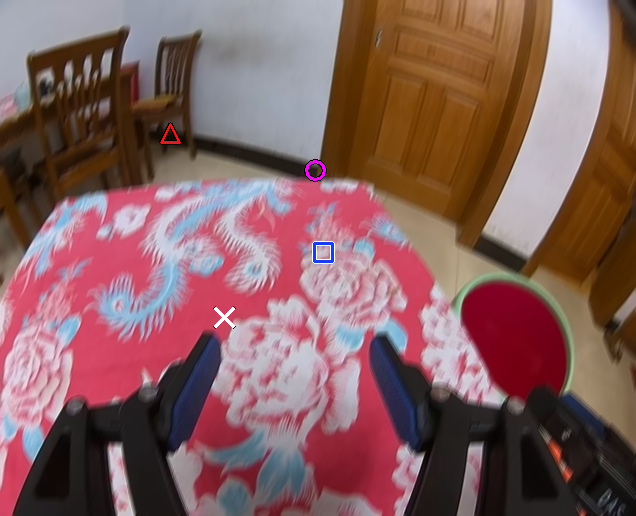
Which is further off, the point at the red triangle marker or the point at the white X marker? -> point at the red triangle marker
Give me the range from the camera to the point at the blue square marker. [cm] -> 32.4
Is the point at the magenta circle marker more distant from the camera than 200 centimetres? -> no
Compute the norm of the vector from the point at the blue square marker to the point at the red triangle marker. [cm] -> 208.2
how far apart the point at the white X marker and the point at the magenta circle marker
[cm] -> 143.8
